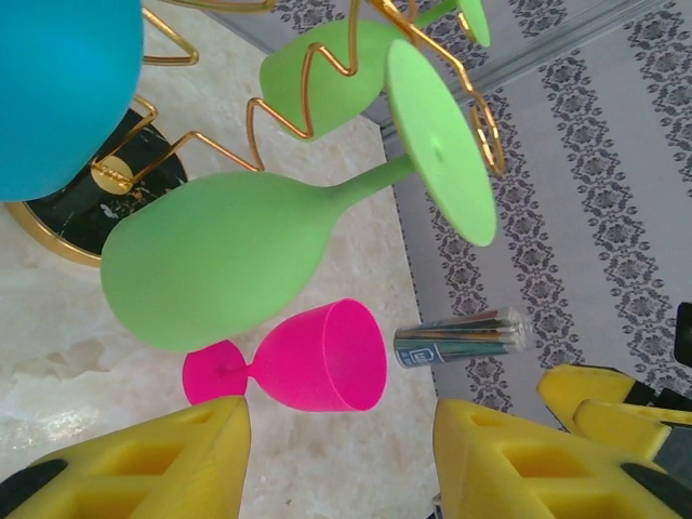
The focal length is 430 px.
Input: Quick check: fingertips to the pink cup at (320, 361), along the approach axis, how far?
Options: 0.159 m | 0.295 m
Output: 0.159 m
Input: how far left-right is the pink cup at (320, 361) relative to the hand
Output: 0.014 m to the left
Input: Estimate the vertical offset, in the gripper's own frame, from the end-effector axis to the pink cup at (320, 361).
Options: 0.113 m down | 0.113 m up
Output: 0.113 m down
